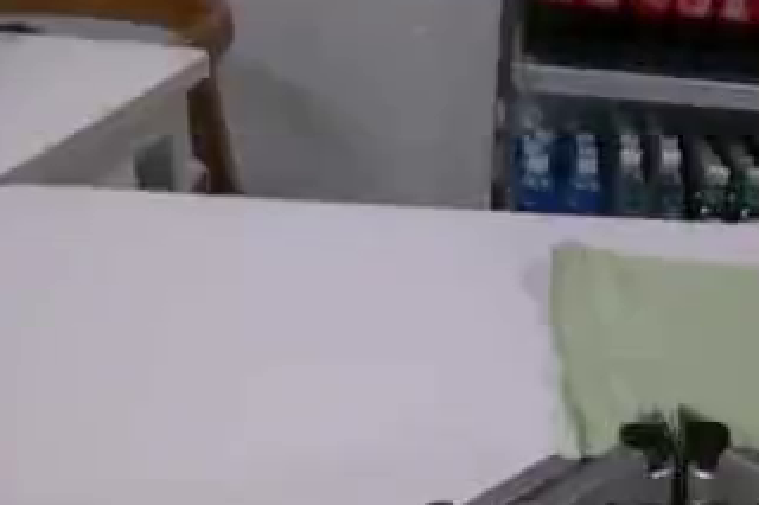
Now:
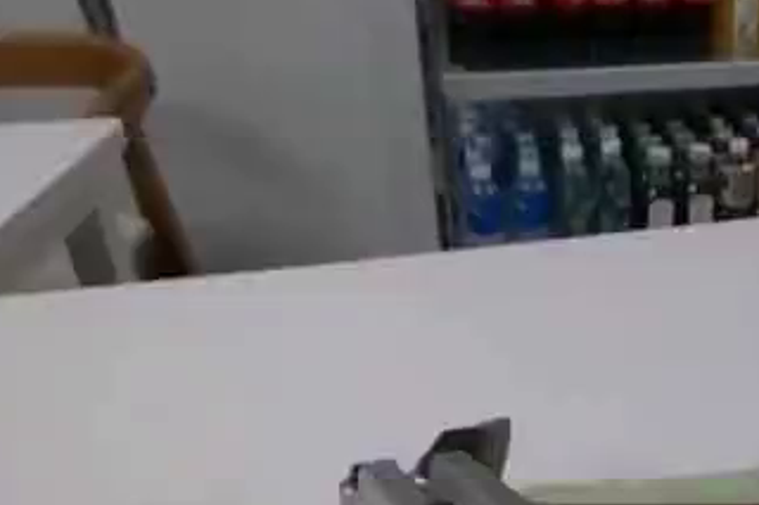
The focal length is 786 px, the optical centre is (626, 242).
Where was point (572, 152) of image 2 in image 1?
[631, 157]
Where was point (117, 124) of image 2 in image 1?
[204, 55]
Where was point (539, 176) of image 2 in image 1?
[595, 176]
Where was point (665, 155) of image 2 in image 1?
[722, 174]
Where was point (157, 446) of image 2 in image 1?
[226, 346]
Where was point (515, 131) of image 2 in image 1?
[576, 131]
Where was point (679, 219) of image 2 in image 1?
hidden
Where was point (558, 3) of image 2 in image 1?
[640, 7]
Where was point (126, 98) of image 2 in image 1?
[206, 40]
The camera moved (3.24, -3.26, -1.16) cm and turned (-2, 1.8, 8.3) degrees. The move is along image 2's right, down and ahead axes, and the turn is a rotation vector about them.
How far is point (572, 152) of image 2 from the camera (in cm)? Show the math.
Same point in image 1: (631, 157)
Lens distortion: small
Without the rotation = (631, 157) rotated by (2, -1.8, -8.3) degrees = (592, 131)
Disparity in y = 131 - 152 = -21 px
Pixels from centre = 131 - 242 = -111 px
Depth = (focal length * move down - pixels from centre * move ahead) / disparity = (786 * (-3.26) - (-111) * (-1.16)) / (-21) = (-2562.36 - 128.76) / (-21) = -2691.12 / (-21) = 128.1 cm
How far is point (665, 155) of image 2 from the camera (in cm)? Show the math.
Same point in image 1: (722, 174)
Lens distortion: small
Without the rotation = (722, 174) rotated by (2, -1.8, -8.3) degrees = (685, 135)
Disparity in x = 685 - 665 = 20 px
Pixels from centre = 685 - 626 = 59 px
Depth = (focal length * move right - pixels from centre * move ahead) / disparity = (786 * 3.24 - 59 * (-1.16)) / 20 = (2546.64 - (-68.44)) / 20 = 2615.08 / 20 = 130.8 cm
